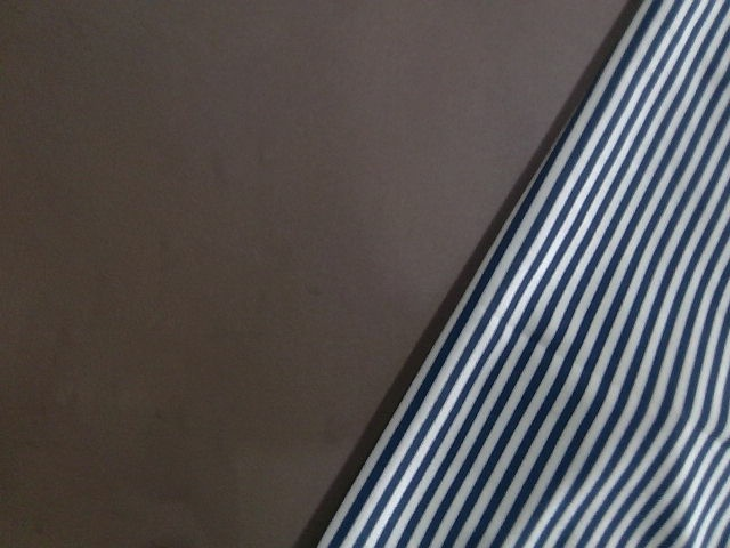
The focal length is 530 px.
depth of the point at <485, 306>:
17.2 centimeters
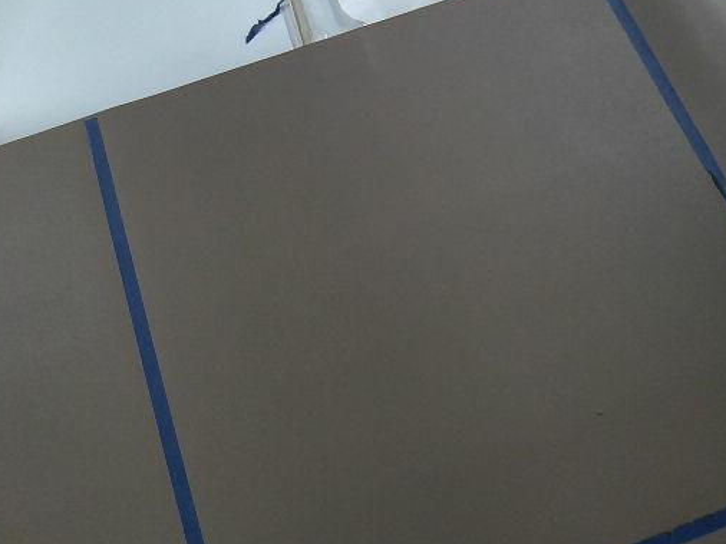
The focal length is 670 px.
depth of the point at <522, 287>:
44.1 centimeters
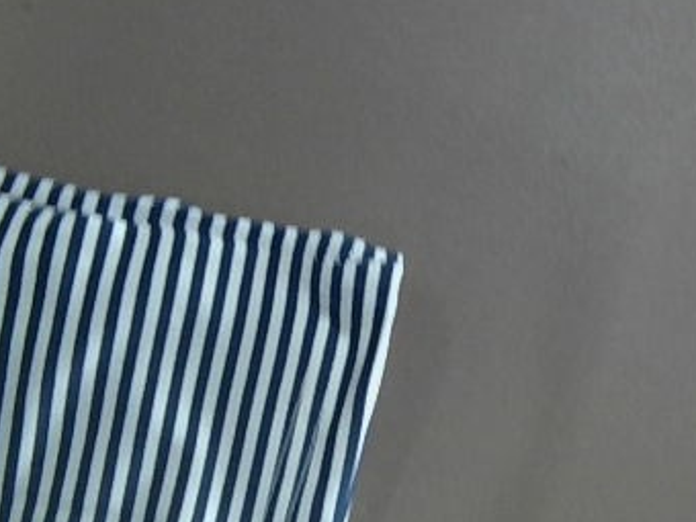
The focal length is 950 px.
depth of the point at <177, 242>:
24.8 centimeters
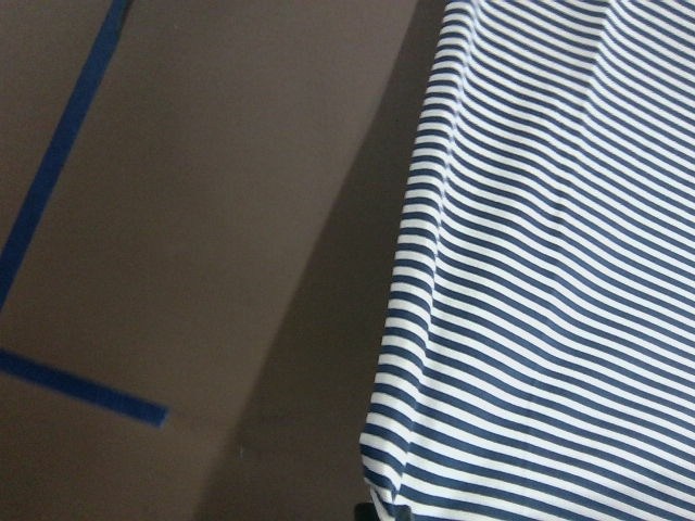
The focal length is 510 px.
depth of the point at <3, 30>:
23.7 centimeters
